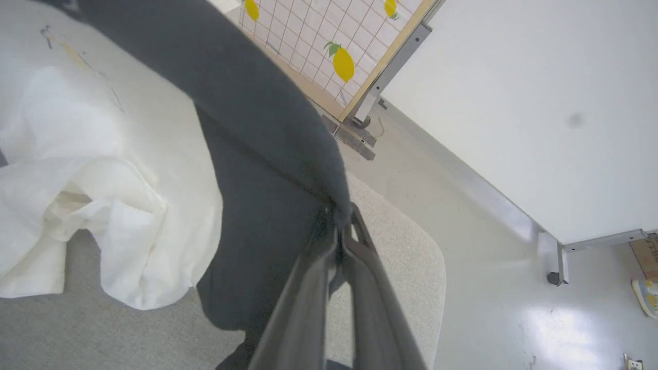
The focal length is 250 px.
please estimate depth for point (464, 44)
752 millimetres.
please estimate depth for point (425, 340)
372 millimetres.
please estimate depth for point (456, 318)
862 millimetres.
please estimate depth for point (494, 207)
1163 millimetres.
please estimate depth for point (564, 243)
1104 millimetres.
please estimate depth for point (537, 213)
1062 millimetres.
